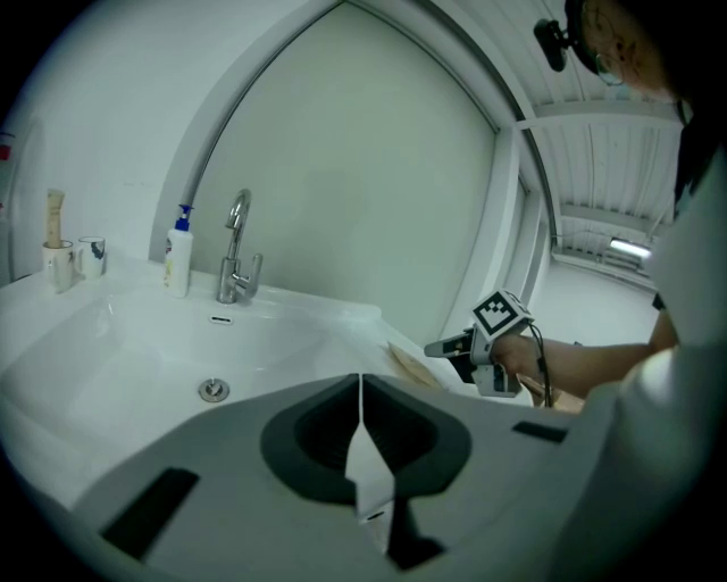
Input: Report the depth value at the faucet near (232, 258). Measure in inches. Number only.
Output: 13.3
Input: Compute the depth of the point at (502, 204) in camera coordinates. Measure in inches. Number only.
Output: 39.4
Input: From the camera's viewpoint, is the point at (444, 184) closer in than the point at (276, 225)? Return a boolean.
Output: false
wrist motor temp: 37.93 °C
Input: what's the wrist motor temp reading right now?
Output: The wrist motor is reading 37.93 °C.
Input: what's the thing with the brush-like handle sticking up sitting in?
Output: in a white mug
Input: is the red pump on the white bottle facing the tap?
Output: The pump on the white bottle is blue, not red.
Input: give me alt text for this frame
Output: Fisheye wrist view of a white washbasin, with a person at the right holding a gripper that has a marker cube on it.
